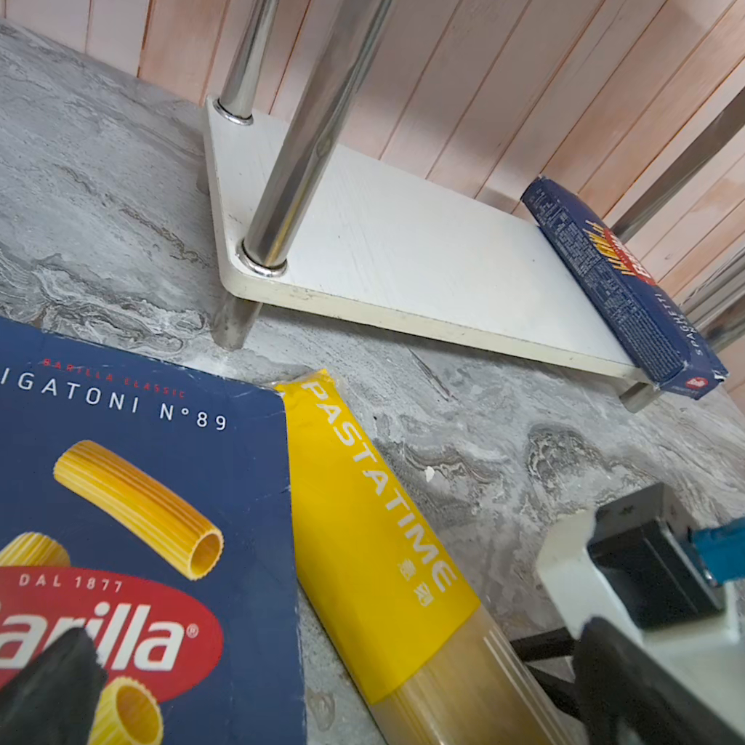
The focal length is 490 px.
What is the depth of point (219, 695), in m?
0.14
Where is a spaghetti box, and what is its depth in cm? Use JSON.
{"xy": [661, 341], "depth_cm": 42.3}
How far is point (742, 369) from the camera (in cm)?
78.1
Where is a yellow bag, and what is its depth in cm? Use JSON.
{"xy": [462, 710], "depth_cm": 20.5}
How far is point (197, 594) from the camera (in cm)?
15.3
